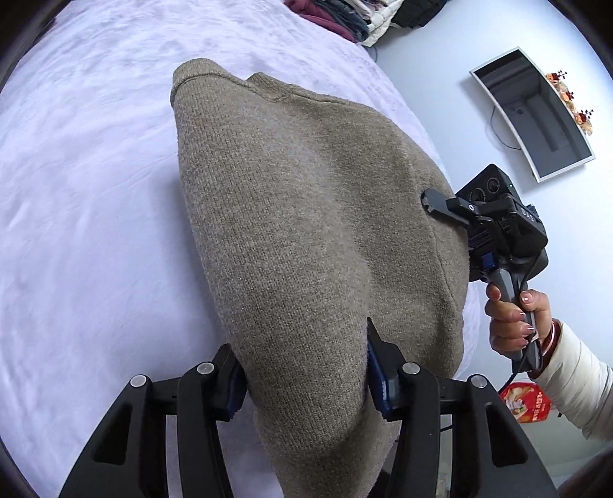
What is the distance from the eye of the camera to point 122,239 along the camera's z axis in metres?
0.146

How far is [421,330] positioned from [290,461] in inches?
4.57

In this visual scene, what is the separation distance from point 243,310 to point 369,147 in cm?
13.8

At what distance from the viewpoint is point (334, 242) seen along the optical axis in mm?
111

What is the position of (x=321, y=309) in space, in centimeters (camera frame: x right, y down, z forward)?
(0.5, 1.8, 8.9)

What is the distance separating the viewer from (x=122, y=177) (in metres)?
0.153

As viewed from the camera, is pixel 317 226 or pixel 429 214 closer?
pixel 317 226

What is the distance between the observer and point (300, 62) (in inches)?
13.02

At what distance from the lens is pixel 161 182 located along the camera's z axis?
6.87 inches

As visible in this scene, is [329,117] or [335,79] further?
[335,79]

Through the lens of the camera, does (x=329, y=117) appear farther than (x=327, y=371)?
Yes

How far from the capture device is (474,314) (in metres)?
0.439

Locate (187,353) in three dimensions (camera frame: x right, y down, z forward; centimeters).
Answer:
(-9.0, 6.9, 15.1)

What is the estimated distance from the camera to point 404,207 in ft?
0.485

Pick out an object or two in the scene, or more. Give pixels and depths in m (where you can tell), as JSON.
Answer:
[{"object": "beige knit sweater", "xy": [306, 214], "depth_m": 0.102}, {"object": "white fuzzy bed cover", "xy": [88, 199]}, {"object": "wall screen", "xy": [536, 115]}]

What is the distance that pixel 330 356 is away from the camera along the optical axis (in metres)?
0.085

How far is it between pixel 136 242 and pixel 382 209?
0.185 m

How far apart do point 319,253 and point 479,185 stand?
22.3cm
